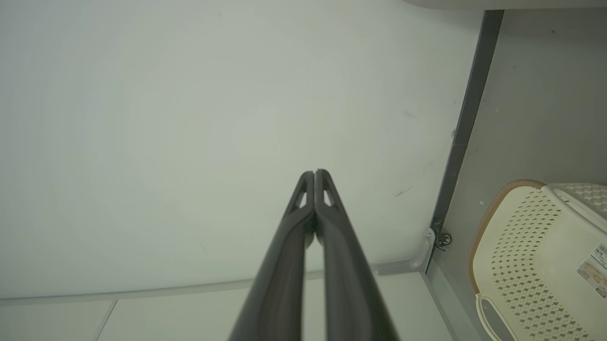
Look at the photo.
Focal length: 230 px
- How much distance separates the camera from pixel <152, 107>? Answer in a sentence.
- From the lens, pixel <152, 107> is about 19.7 in away.
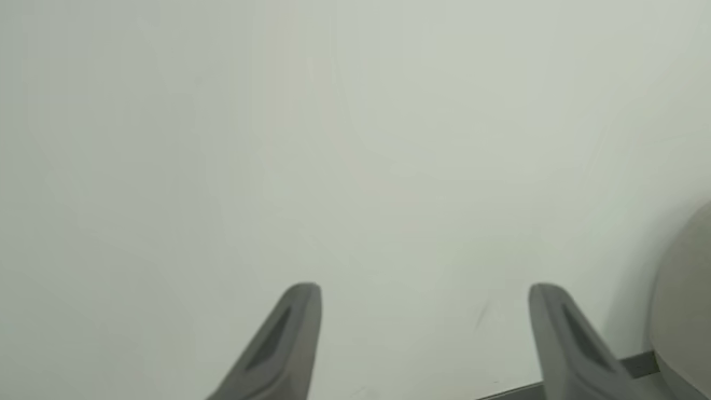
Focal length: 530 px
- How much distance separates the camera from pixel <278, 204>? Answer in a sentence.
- From the lens, pixel <278, 204> is about 22.0 in away.
